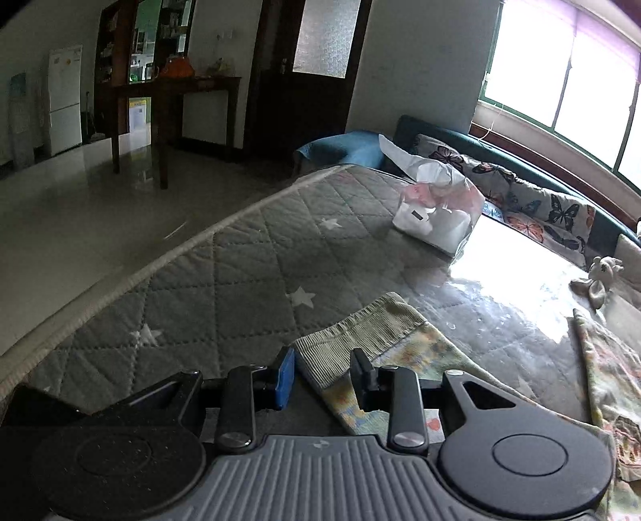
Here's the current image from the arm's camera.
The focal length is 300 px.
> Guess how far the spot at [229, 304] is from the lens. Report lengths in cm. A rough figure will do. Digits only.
20
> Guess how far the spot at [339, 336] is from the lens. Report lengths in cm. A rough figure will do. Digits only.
19
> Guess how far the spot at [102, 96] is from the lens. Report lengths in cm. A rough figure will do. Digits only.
241
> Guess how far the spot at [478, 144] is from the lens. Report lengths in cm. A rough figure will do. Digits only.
138
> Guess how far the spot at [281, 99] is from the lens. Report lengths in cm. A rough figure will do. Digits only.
201
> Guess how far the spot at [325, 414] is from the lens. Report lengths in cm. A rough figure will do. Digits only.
15
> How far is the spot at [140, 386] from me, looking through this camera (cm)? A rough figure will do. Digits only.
14
